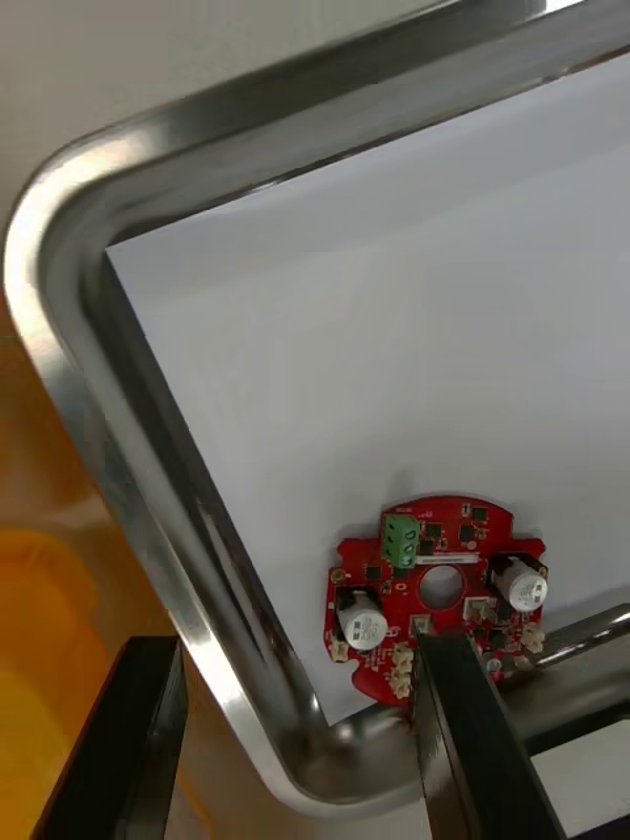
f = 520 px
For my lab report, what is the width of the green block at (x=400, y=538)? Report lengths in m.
0.013 m
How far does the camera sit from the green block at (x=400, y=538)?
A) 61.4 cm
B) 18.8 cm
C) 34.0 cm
B) 18.8 cm
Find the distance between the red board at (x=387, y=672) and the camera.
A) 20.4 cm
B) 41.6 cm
A) 20.4 cm
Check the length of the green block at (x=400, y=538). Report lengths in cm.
1.9 cm
